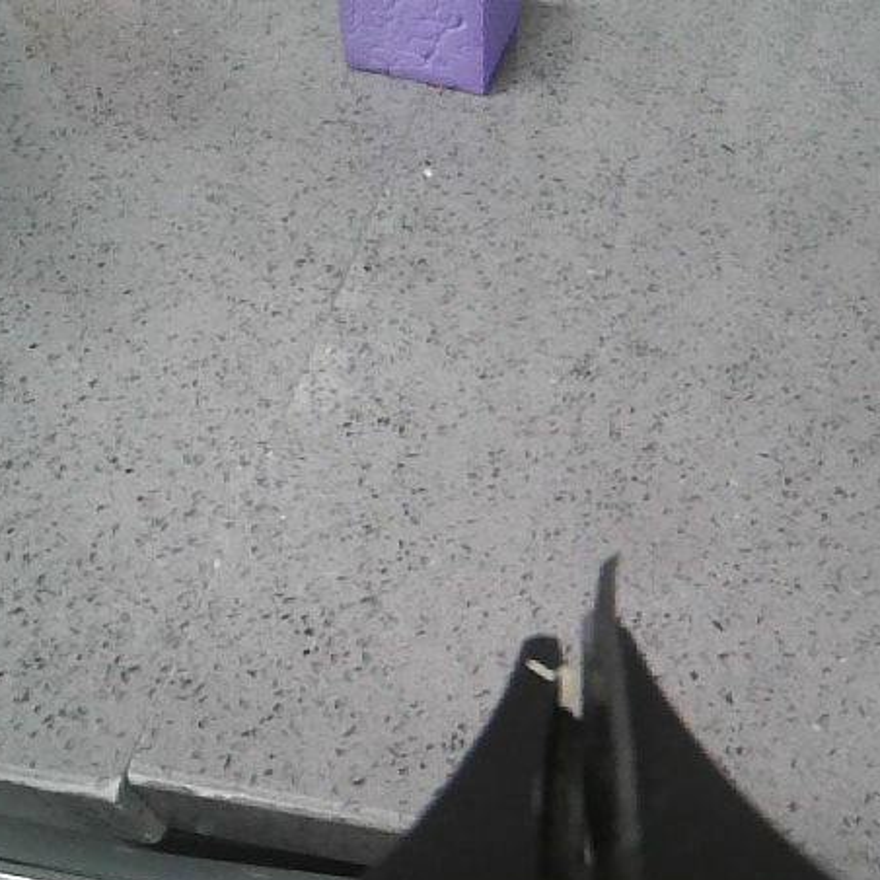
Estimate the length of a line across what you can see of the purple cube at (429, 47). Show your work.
Actual span ≈ 6.7 cm
Opposite edges: (343, 47), (509, 47)
Span in pixels = 509 - 343 = 166 px
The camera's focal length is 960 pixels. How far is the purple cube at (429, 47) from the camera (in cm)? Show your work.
Depth = focal length × actual span / span in pixels = 960 × 6.7 / 166 = 38.7 cm
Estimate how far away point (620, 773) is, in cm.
8.3
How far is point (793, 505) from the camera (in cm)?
28.0
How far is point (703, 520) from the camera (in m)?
0.27
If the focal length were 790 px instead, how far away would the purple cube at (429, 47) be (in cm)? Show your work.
Depth = focal length × actual span / span in pixels = 790 × 6.7 / 166 = 31.9 cm
